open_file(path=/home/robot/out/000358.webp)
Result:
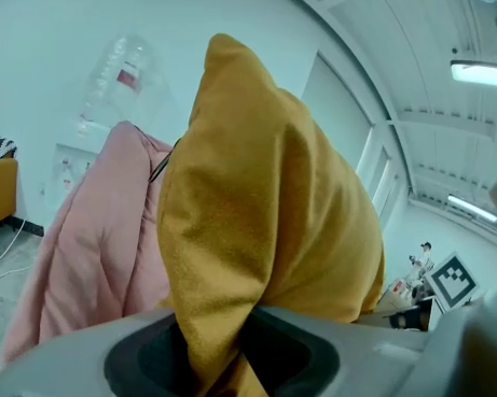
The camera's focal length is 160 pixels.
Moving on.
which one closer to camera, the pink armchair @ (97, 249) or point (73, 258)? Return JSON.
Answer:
{"estimate": "point (73, 258)"}
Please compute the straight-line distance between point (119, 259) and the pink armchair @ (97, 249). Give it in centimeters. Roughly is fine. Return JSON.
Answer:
{"estimate_cm": 5}
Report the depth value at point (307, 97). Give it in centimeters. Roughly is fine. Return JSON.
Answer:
{"estimate_cm": 149}
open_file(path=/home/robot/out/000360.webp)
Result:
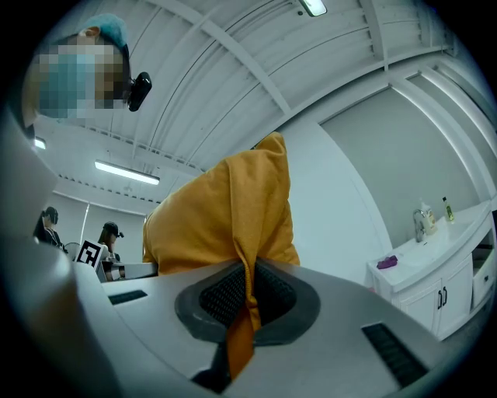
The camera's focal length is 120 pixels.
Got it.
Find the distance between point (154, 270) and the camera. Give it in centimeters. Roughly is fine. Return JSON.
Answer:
{"estimate_cm": 18}
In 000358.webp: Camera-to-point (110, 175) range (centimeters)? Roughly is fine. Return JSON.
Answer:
{"estimate_cm": 26}
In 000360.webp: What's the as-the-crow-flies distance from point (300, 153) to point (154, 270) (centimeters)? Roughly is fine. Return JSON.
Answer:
{"estimate_cm": 162}
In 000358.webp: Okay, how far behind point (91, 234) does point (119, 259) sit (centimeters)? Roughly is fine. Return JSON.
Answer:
{"estimate_cm": 5}
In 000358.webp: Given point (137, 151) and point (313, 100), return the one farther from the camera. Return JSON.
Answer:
{"estimate": "point (313, 100)"}
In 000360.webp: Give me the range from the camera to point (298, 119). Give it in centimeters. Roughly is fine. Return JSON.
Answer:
{"estimate_cm": 151}
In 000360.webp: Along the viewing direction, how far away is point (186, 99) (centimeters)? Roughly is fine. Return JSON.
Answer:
{"estimate_cm": 111}
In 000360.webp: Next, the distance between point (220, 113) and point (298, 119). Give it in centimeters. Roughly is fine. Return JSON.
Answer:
{"estimate_cm": 116}
